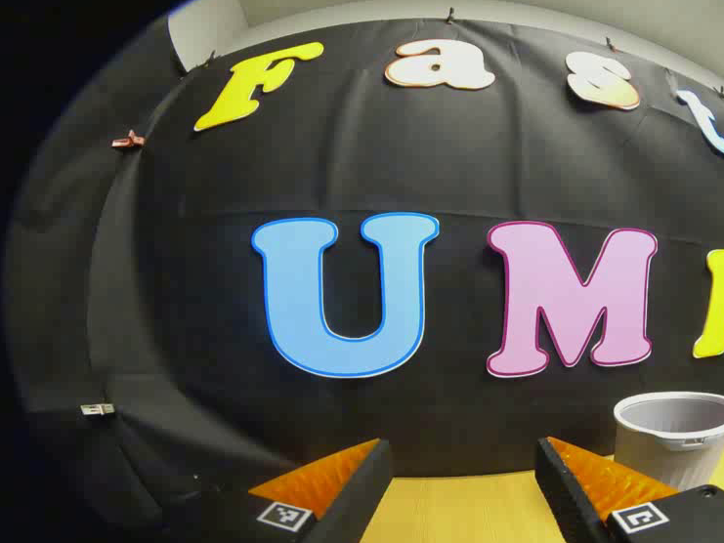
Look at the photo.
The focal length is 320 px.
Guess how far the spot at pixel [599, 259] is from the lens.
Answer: 442mm.
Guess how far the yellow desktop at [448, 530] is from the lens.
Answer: 354mm.
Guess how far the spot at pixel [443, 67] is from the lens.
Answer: 552mm.
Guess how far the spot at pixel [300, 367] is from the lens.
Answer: 542mm.
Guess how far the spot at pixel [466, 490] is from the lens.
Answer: 476mm.
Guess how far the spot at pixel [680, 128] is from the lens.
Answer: 407mm.
